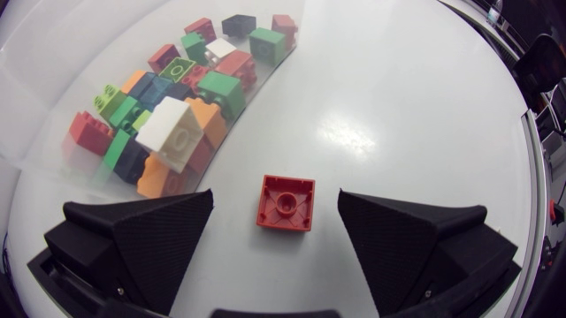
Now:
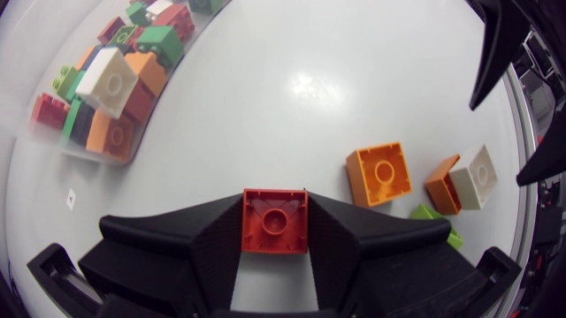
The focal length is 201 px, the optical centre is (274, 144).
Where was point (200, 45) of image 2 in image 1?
[261, 98]
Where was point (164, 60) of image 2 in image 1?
[226, 113]
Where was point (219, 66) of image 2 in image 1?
[282, 128]
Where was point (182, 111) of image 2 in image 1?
[242, 169]
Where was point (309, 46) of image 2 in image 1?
[367, 118]
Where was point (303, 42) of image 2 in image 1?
[361, 113]
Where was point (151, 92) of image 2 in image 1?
[212, 145]
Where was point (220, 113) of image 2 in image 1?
hidden
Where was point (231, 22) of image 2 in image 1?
[292, 77]
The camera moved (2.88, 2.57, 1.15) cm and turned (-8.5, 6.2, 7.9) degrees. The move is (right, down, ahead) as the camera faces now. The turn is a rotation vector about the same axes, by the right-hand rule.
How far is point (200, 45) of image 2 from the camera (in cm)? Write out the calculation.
Match in image 1: (261, 98)
Lens distortion: too large to triangulate
Depth by eye ≈ 15.7 cm
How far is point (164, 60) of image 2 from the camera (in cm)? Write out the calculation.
Match in image 1: (226, 113)
Lens distortion: too large to triangulate
Depth by eye ≈ 12.7 cm
